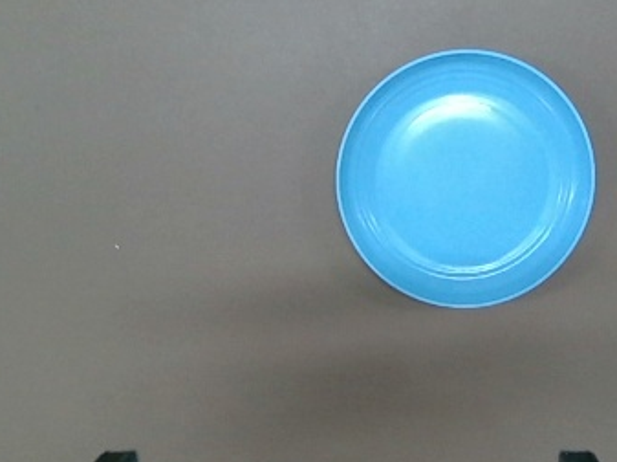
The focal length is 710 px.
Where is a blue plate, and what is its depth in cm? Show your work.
Pixel: (465, 162)
Edge pixels: (337, 178), (594, 178)
Apparent size = 594 - 337 = 257 px
Real size ≈ 19.6 cm
Depth = focal length · real size / apparent size = 710 · 19.6 / 257 = 54.1 cm
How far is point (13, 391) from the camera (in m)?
0.583
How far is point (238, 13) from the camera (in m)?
0.548
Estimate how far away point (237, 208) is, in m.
0.566
